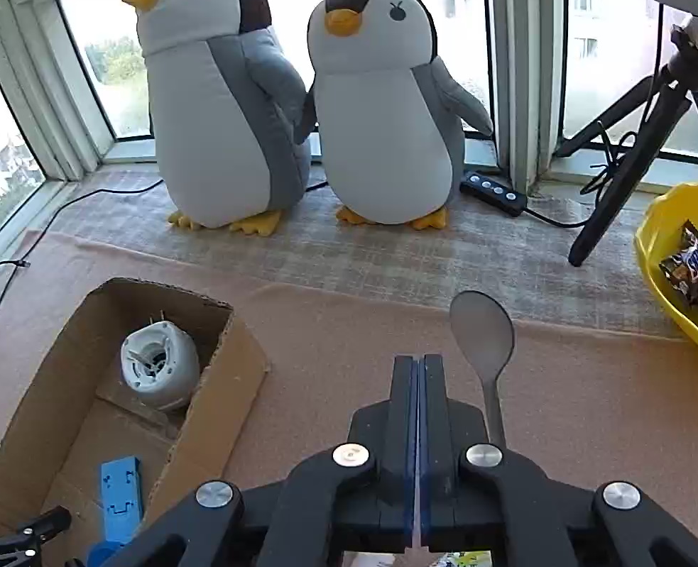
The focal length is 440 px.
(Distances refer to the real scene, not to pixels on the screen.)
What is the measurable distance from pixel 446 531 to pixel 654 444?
23.0cm

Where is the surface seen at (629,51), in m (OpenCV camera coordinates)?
(0.241, -0.205, 0.287)

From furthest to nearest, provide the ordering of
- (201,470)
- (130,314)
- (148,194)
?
(148,194), (130,314), (201,470)

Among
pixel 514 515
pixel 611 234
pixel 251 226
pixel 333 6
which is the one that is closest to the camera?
pixel 514 515

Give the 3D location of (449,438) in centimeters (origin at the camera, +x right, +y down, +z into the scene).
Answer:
(2.0, 3.3, 8.6)

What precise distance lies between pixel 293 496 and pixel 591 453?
226 mm

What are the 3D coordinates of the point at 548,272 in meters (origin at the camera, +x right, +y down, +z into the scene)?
(0.157, -0.007, 0.322)

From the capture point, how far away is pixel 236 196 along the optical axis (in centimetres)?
41.9

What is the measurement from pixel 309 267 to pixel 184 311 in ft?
0.40

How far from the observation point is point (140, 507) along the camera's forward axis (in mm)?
256

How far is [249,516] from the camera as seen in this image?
0.07 metres

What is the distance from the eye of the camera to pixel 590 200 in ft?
1.19

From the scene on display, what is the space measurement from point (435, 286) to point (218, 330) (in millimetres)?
171

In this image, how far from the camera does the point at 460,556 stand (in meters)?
0.20

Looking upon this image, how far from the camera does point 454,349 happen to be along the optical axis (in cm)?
29.8

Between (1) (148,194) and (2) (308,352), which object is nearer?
(2) (308,352)

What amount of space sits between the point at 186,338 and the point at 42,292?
1.098 ft

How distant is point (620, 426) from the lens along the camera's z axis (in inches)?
8.92

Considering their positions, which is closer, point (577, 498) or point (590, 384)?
point (577, 498)

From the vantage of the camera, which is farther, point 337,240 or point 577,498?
point 337,240

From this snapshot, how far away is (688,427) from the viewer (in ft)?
0.68

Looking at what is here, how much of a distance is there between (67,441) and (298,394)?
0.719 ft

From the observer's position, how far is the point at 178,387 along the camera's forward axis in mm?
278
